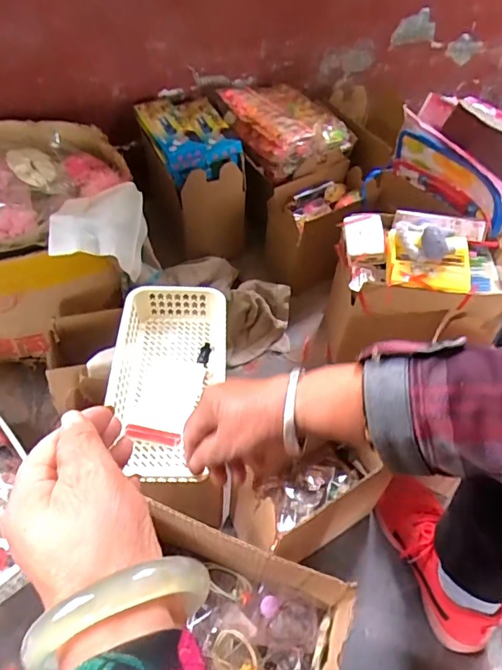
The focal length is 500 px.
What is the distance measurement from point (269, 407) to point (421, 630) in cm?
47.1

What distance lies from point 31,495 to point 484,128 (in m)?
0.81

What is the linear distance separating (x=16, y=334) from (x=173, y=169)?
38.8 cm

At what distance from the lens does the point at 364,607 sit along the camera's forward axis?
638 mm

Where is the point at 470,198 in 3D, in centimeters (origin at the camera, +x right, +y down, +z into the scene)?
(35.0, -21.8, 79.5)

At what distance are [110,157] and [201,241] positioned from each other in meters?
0.25

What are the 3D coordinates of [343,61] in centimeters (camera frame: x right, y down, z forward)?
(21.7, -64.0, 116.6)

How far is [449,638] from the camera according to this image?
2.015ft

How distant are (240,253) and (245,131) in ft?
0.79

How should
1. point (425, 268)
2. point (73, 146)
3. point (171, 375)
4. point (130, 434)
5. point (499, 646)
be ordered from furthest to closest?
point (73, 146) > point (425, 268) > point (171, 375) > point (130, 434) > point (499, 646)

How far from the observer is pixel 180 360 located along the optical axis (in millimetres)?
652

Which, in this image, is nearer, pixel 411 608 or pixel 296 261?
pixel 411 608

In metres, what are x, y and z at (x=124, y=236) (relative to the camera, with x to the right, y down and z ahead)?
(-0.181, -0.141, 0.711)

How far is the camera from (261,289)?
91.8 centimetres

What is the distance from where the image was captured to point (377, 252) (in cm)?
75.6

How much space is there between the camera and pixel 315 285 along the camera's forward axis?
0.98 meters

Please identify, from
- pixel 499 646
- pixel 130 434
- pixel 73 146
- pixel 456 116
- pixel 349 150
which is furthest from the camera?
pixel 349 150

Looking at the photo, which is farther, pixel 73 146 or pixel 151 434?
pixel 73 146

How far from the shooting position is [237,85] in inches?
42.26

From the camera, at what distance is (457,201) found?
0.82 meters

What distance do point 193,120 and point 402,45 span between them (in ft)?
2.25

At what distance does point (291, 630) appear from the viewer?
538mm

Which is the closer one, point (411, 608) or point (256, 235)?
point (411, 608)
